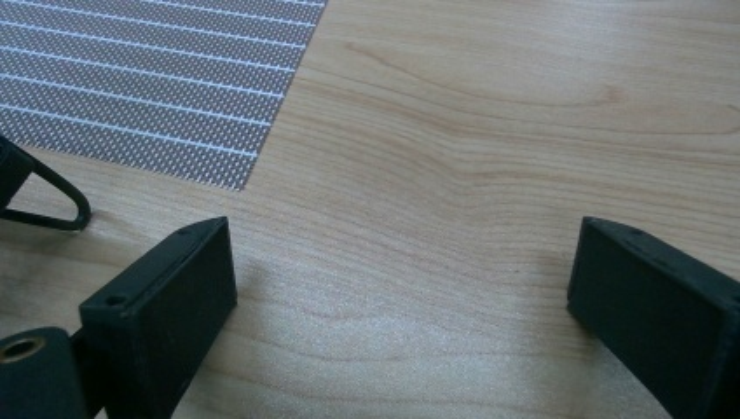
How far into the scene is point (x=472, y=348), counting from the camera in cm? Tell me briefly. Answer: In this image, the depth of point (x=472, y=348) is roughly 9.3 centimeters.
i need the depth for point (x=423, y=384)
(Unit: cm) Tell me briefly. Answer: From the viewpoint of this photo, point (x=423, y=384) is 8.9 centimeters away.
distance camera point (x=224, y=171)
(Unit: cm) Tell me briefly. Answer: The depth of point (x=224, y=171) is 11.6 centimeters.
Of point (x=178, y=248) and point (x=587, y=138), which one is farther from the camera? Tell me briefly. Answer: Comparing point (x=178, y=248) and point (x=587, y=138), the more distant object is point (x=587, y=138).
Give me the range from the camera to point (x=393, y=35). (Unit: cm) Tell me briefly. Answer: From the viewpoint of this photo, point (x=393, y=35) is 14.4 centimeters away.
